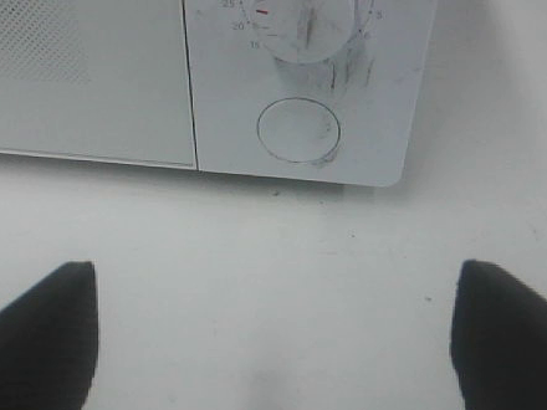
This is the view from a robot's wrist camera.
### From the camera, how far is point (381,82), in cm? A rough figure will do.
Around 24cm

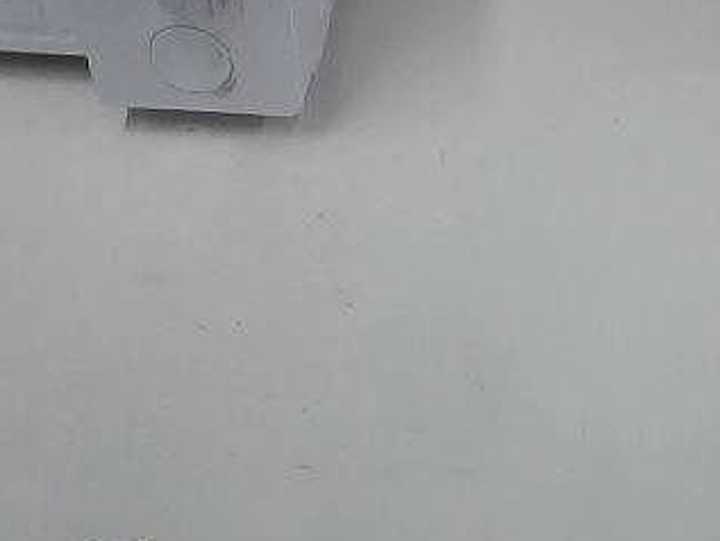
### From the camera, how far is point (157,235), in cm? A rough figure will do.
Around 51cm

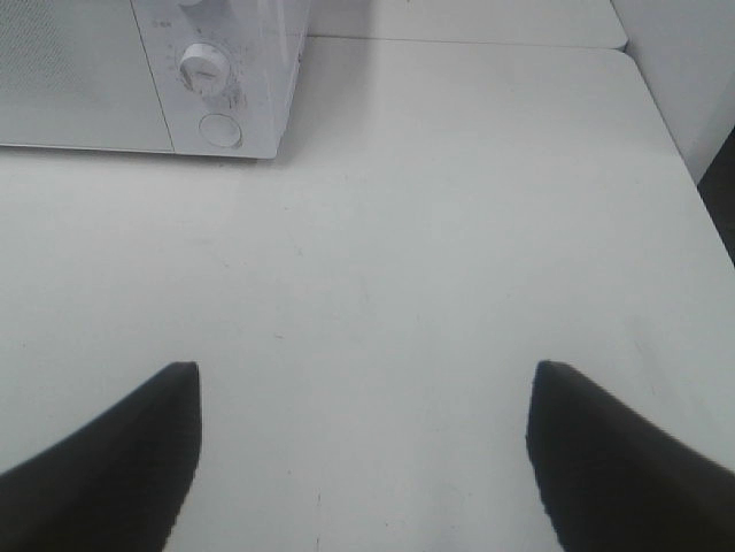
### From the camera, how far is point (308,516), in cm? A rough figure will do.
Around 34cm

